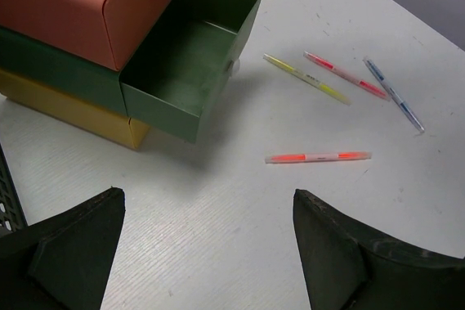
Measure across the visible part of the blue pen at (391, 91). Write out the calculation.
Real size ~ 15.3 cm
Edge pixels: (365, 58), (423, 131)
Size in pixels = sqrt((423 - 365)**2 + (131 - 58)**2) = 93 px
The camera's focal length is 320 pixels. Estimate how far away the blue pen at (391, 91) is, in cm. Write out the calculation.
Distance = focal length * real size / size in pixels = 320 * 15.3 / 93 = 52.6 cm
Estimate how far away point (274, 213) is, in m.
0.401
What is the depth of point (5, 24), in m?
0.278
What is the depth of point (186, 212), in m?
0.390
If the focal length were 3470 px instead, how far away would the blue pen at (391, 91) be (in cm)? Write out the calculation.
Distance = focal length * real size / size in pixels = 3470 * 15.3 / 93 = 570.9 cm
